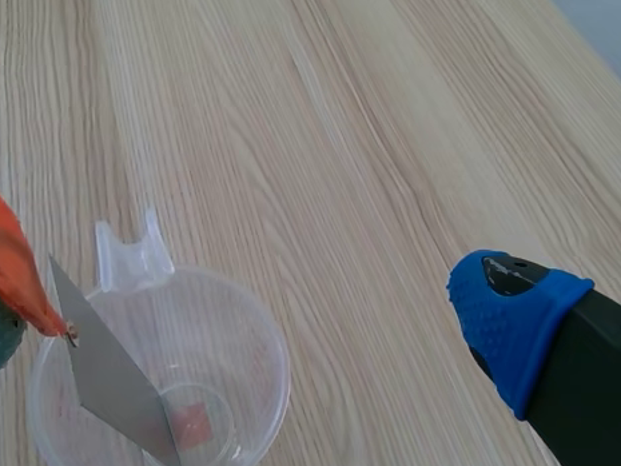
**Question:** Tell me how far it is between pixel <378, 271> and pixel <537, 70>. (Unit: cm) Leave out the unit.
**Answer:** 23.9

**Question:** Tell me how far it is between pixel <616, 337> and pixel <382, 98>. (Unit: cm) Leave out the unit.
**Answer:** 34.6

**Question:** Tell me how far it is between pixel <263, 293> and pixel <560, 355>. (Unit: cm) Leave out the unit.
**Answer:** 23.2

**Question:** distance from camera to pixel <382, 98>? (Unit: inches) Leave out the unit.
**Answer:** 15.8

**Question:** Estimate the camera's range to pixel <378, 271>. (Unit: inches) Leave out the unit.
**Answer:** 12.6

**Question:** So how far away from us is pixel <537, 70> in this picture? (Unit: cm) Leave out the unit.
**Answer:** 43.3

